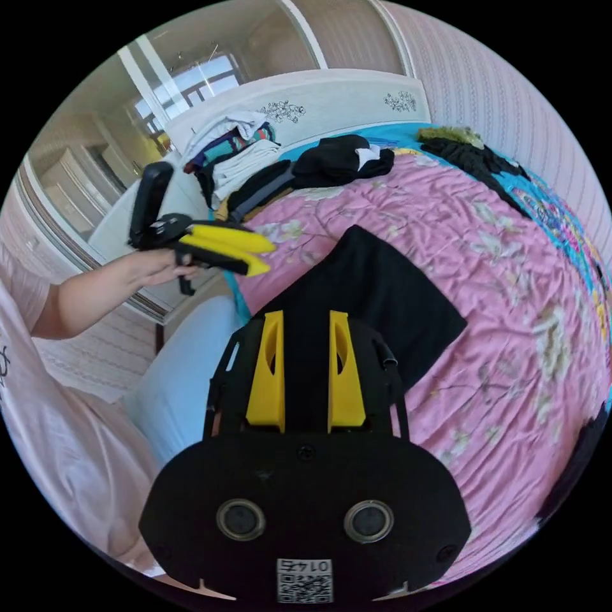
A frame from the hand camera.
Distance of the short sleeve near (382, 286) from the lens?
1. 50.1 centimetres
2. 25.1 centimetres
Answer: 2
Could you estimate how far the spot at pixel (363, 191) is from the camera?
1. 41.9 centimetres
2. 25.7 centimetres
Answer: 1
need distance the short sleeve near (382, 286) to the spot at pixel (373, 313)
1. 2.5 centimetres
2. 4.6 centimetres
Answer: 2
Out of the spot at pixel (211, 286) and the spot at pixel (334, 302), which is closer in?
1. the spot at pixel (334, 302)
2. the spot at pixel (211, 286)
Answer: 1
